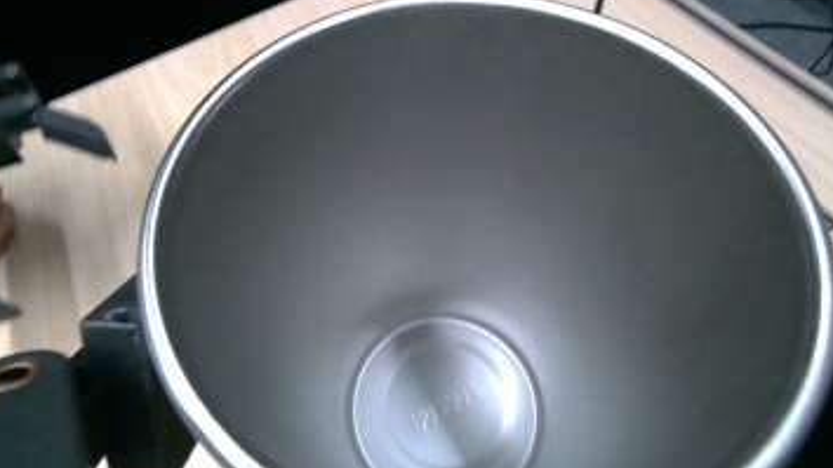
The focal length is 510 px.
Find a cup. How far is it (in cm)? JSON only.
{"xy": [490, 217], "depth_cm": 10.6}
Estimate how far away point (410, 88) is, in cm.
8.3
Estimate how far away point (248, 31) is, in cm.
43.2
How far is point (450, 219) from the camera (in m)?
0.111
